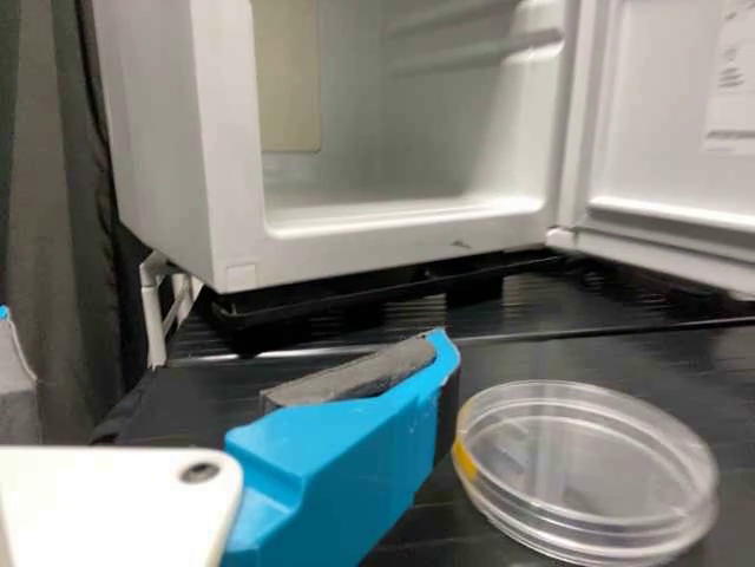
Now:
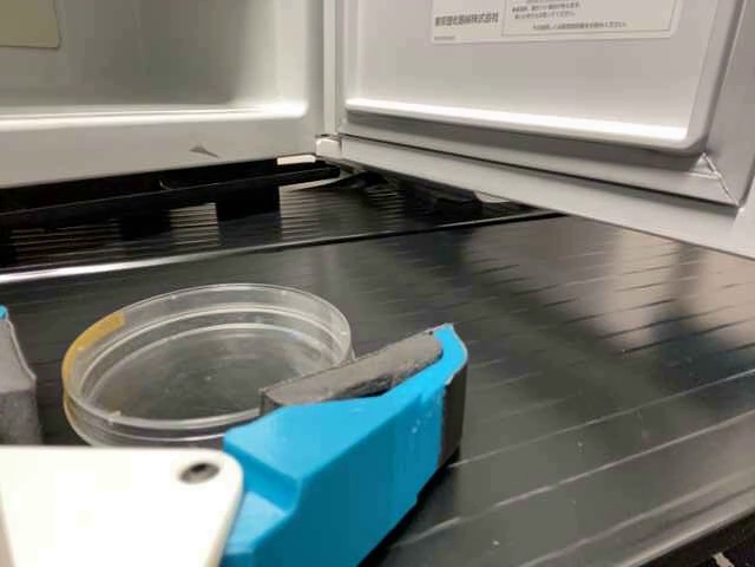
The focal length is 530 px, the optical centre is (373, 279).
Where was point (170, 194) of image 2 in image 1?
[435, 280]
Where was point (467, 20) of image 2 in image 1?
[749, 135]
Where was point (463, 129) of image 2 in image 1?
[736, 235]
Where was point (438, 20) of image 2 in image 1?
[712, 133]
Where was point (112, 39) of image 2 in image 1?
[358, 141]
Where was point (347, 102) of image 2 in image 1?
[591, 201]
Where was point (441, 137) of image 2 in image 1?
[708, 240]
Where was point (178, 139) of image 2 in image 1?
[444, 234]
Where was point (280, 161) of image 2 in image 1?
[513, 249]
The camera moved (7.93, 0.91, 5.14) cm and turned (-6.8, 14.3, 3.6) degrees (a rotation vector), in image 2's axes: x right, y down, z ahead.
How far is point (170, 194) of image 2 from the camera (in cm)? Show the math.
Match in image 1: (435, 280)
Lens distortion: small
With the camera's turn undone = (435, 280) rotated by (6.8, -14.3, -3.6) degrees = (300, 217)
Shift in x = 300 − 170 = 130 px
Pixels from centre = 300 − 373 = -73 px
Depth = (focal length × move right − pixels from centre × move ahead) / shift = (530 × 7.93 − (-73) × 5.14) / 130 = (4202.9 − (-375.22)) / 130 = 4578.12 / 130 = 35.2 cm
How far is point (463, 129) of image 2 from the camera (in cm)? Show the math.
Match in image 1: (736, 235)
Lens distortion: small
With the camera's turn undone = (736, 235) rotated by (6.8, -14.3, -3.6) degrees = (567, 163)
Shift in x = 567 − 463 = 104 px
Pixels from centre = 567 − 373 = 194 px
Depth = (focal length × move right − pixels from centre × move ahead) / shift = (530 × 7.93 − 194 × 5.14) / 104 = (4202.9 − 997.16) / 104 = 3205.74 / 104 = 30.8 cm
